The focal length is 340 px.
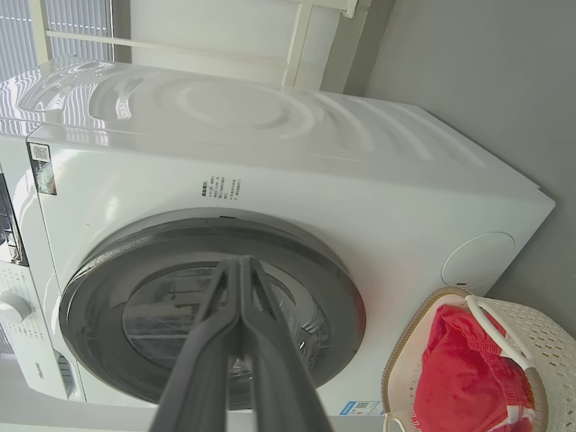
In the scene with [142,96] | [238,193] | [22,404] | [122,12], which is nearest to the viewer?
[238,193]

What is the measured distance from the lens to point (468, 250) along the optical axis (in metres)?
0.52

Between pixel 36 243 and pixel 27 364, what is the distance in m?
0.32

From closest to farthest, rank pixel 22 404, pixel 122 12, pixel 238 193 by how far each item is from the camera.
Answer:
pixel 238 193 < pixel 122 12 < pixel 22 404

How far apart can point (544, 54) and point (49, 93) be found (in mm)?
744

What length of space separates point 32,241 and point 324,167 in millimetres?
399

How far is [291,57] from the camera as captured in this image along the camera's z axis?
107.1cm

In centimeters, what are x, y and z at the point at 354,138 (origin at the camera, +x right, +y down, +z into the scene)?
(9.5, -11.6, 52.1)

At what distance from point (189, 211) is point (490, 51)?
0.61m

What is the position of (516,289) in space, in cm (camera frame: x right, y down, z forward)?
(34.2, 11.1, 57.4)

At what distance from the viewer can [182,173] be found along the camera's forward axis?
380 millimetres

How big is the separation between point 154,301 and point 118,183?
21.5cm

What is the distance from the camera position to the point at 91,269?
0.39 metres

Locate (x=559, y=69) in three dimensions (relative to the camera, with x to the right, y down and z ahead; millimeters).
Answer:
(379, -206, 528)

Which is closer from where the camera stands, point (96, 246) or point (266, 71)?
point (96, 246)

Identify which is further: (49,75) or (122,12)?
(122,12)

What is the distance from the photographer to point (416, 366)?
24.15 inches

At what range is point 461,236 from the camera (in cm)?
50.2

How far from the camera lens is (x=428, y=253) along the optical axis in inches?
20.17

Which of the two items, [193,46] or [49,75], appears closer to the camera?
[49,75]

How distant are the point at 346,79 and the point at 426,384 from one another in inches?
33.49

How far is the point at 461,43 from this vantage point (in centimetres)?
72.9

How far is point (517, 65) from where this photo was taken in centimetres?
60.0
